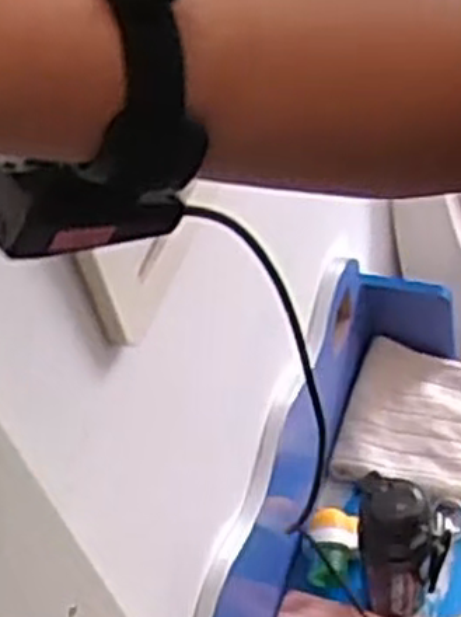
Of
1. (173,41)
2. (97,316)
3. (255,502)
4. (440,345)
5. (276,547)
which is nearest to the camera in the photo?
(173,41)

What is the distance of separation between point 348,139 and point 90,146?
100 mm

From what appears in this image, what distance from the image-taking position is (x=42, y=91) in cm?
31.4

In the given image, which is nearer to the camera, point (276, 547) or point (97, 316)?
point (97, 316)

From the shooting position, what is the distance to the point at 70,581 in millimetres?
537

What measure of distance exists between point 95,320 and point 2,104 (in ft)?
0.969

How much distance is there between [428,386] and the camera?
3.842 feet

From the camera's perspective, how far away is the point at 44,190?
36.7cm

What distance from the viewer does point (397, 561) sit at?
2.958ft

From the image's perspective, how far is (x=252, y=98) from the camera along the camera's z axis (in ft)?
1.177

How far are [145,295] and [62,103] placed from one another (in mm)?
283

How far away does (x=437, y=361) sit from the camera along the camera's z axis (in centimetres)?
118.8

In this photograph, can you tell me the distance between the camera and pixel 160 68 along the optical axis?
33.8 centimetres

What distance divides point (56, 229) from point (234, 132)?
75 millimetres

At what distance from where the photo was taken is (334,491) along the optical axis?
1.125m

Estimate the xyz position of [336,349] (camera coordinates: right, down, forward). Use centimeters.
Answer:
(12.0, 4.6, 110.6)

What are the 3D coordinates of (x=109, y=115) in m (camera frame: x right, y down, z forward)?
(-0.037, -0.060, 0.326)

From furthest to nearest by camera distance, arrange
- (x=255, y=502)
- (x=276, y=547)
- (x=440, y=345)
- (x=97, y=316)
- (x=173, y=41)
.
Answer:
(x=440, y=345), (x=276, y=547), (x=255, y=502), (x=97, y=316), (x=173, y=41)

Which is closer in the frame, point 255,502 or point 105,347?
point 105,347

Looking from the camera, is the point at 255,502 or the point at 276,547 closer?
the point at 255,502

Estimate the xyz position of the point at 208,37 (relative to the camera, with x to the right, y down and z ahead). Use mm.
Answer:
(-6, -89, 342)

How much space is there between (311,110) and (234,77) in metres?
0.035

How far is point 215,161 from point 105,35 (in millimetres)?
64
